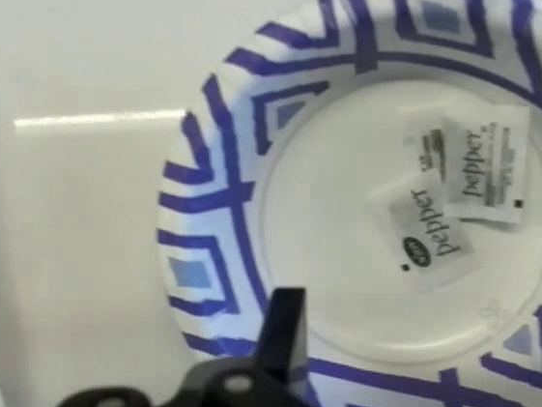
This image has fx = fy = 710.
(1) In this picture, how far from the camera is the paper bowl at x=332, y=218?
Solution: 23.4 centimeters
(2) How far does point x=532, y=276 sit from the paper bowl at x=332, y=218?
Solution: 7.1 centimeters
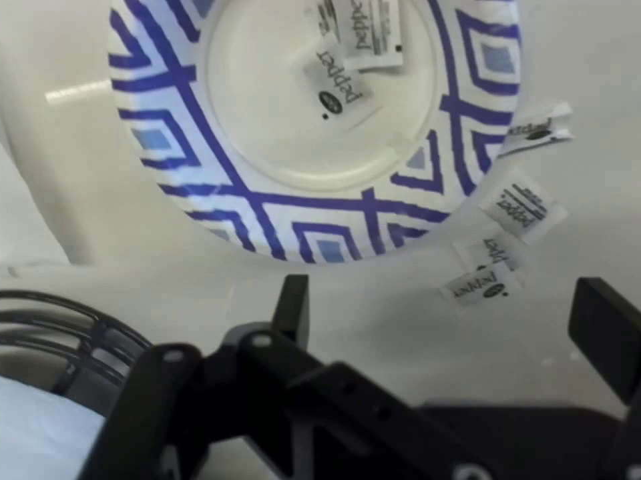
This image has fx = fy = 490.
(3) In this picture, how far from the camera is point x=386, y=351?
Solution: 29.0 centimeters
(4) How far does the white plate at x=330, y=231 sit from point x=623, y=267?
Solution: 16.2 centimeters
